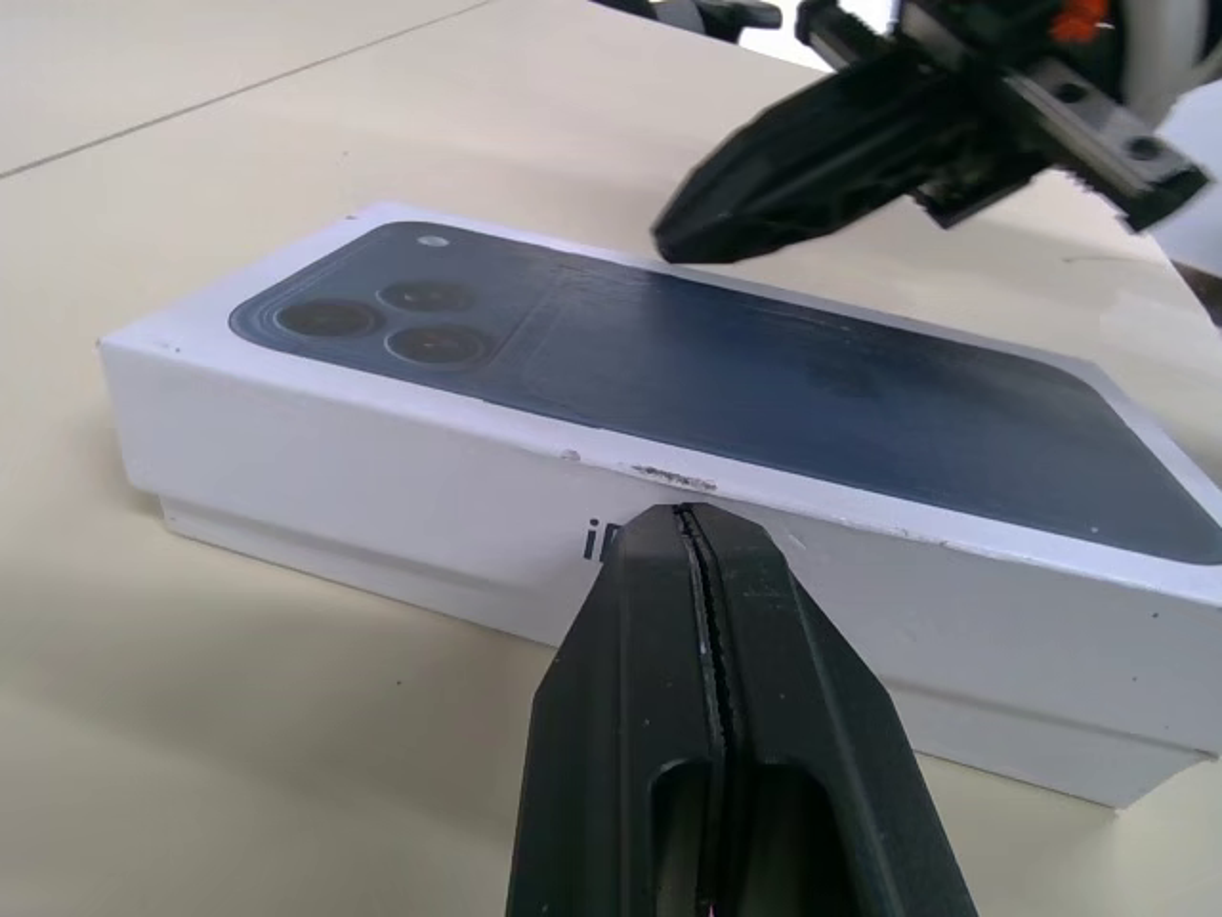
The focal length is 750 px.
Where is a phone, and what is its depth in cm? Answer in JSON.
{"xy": [579, 339], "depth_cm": 13.1}
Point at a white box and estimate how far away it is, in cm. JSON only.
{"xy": [1041, 658], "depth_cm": 10.4}
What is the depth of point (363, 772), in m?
0.105
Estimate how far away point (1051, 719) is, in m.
0.112
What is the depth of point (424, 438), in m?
0.102
